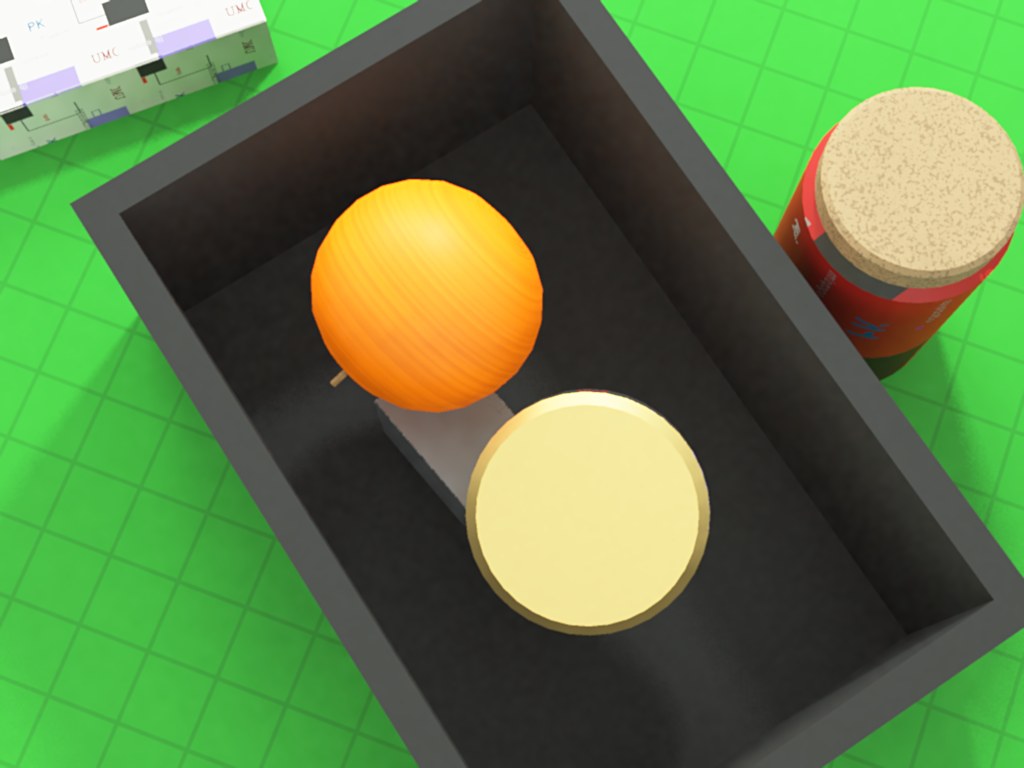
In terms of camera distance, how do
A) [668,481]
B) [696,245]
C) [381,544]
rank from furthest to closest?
[381,544] > [696,245] > [668,481]

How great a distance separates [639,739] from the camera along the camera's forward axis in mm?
629

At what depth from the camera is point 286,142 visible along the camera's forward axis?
1.928 feet

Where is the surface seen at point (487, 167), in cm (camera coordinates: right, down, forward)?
(-1.1, -9.3, 68.9)

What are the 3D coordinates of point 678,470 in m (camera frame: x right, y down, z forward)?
(0.057, 0.030, 0.550)

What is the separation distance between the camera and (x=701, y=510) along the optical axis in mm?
551

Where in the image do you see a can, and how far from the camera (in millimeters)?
[587, 512], 552 millimeters

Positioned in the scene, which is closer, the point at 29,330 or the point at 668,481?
the point at 668,481

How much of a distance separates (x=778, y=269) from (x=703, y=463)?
4.95 inches

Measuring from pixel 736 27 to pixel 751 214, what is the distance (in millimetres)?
180

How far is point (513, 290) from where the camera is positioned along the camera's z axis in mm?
548

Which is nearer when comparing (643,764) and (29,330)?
(643,764)

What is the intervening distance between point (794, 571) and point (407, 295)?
8.43 inches

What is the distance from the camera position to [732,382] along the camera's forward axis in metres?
0.660

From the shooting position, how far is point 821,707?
0.564 meters

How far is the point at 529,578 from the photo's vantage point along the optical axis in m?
0.555

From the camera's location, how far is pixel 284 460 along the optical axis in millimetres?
656

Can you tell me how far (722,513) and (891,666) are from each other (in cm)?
12.9
